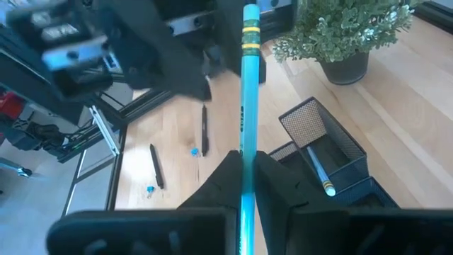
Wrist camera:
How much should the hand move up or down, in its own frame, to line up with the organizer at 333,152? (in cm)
down 9.6
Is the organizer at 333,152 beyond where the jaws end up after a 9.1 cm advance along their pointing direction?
Yes
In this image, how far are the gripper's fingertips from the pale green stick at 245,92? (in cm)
3.8
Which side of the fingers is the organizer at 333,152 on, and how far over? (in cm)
right 14.6
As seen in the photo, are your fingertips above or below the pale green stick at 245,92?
Below
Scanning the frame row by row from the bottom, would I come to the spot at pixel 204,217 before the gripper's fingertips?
Yes
